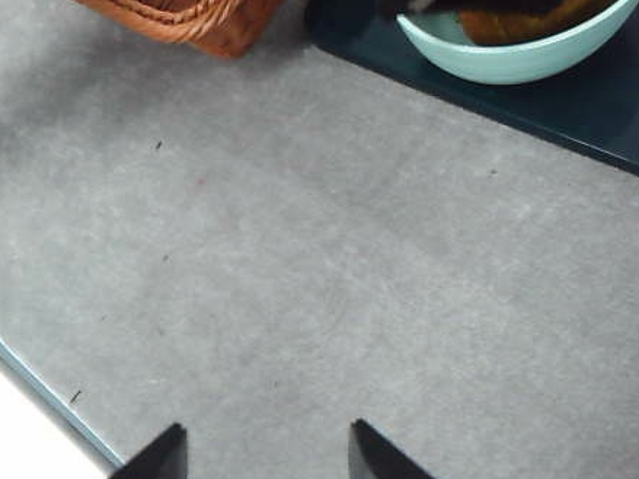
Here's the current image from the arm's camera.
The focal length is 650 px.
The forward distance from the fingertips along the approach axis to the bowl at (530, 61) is 0.194 meters.
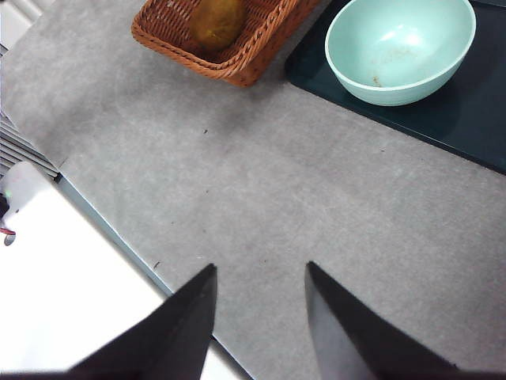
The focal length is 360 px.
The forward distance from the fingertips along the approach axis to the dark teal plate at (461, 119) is 0.209 meters.
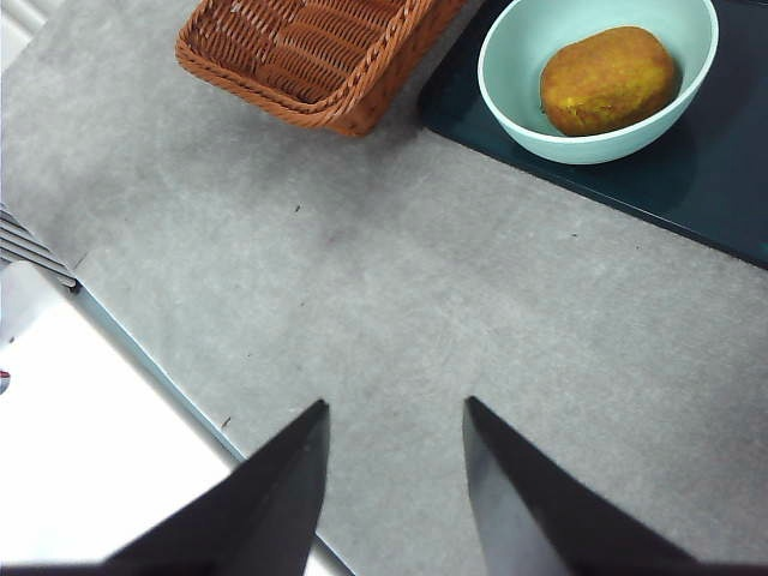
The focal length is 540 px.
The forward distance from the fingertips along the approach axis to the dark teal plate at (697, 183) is 0.194 meters.
